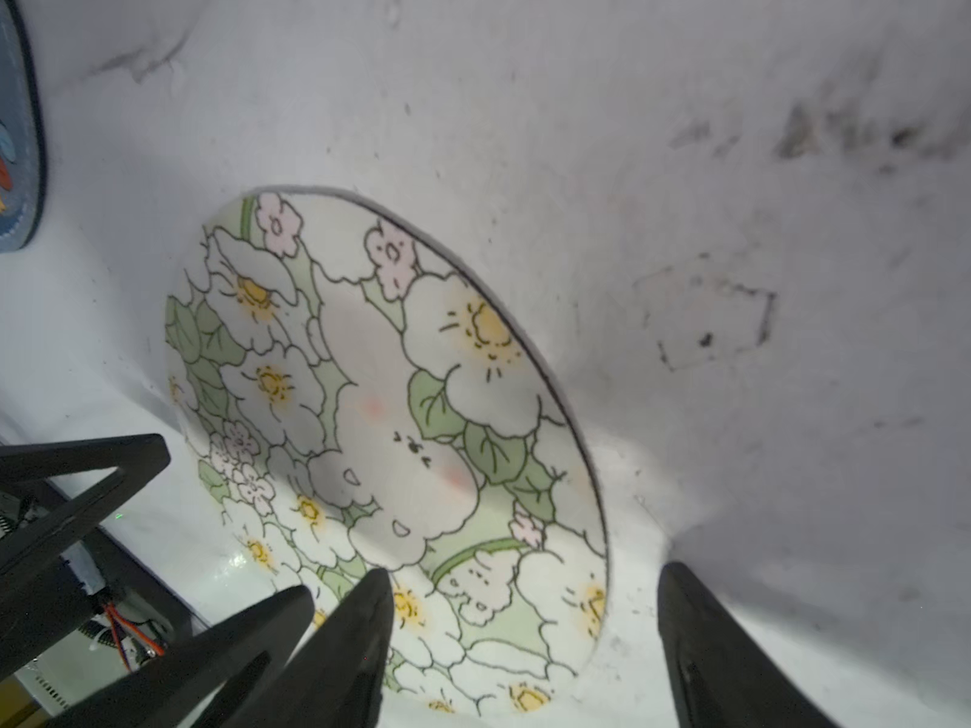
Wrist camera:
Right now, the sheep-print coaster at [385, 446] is 59 mm from the gripper tips.
